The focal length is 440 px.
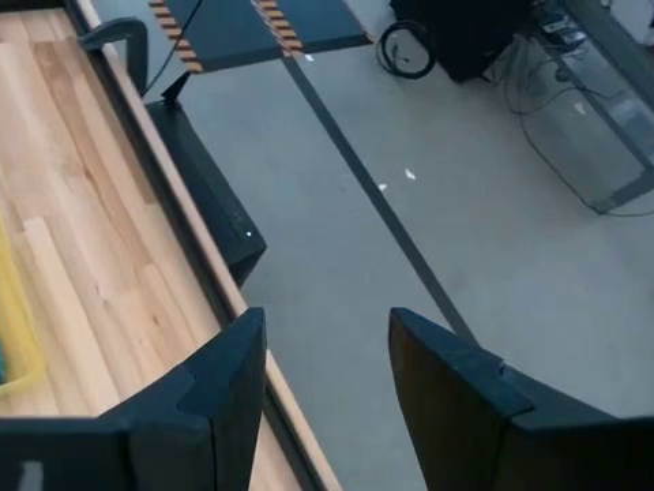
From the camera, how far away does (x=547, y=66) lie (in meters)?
2.927

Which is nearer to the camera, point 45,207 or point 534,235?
point 45,207

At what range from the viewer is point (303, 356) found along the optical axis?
149.9 cm

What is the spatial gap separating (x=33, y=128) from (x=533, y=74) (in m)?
3.044

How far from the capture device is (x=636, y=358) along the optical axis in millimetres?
2209

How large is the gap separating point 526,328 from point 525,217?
1.972ft

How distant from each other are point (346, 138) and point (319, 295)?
778 mm

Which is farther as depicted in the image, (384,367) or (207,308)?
(384,367)

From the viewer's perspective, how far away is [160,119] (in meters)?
1.031

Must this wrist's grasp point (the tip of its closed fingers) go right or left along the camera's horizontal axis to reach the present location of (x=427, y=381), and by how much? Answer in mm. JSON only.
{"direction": "right", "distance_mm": 17}

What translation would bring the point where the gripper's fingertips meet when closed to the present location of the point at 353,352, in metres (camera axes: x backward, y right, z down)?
(-1.478, 0.090, 0.361)

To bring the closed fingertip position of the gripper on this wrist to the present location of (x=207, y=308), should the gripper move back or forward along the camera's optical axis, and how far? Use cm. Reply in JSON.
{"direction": "forward", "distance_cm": 42.6}

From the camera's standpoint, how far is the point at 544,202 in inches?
95.46

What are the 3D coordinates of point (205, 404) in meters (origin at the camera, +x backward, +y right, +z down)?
(-0.060, -0.017, 0.022)

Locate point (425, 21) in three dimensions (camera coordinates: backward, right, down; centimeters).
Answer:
(-244.3, 52.6, -120.7)

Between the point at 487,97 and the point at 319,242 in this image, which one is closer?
the point at 319,242

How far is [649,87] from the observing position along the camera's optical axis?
218.6cm

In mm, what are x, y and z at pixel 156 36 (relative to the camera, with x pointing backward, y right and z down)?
(-1780, -708, -865)

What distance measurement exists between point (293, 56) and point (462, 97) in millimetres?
1002

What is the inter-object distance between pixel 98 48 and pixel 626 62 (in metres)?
2.385

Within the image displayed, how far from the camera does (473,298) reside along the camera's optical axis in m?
1.932

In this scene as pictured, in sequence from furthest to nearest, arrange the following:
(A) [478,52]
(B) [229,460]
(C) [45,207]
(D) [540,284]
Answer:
1. (A) [478,52]
2. (D) [540,284]
3. (C) [45,207]
4. (B) [229,460]

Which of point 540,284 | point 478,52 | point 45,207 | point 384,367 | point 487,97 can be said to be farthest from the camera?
point 487,97

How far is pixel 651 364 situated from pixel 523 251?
0.811 m

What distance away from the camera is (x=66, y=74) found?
58.8 cm

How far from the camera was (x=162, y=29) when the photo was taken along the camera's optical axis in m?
1.810

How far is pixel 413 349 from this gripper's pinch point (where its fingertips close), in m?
0.025
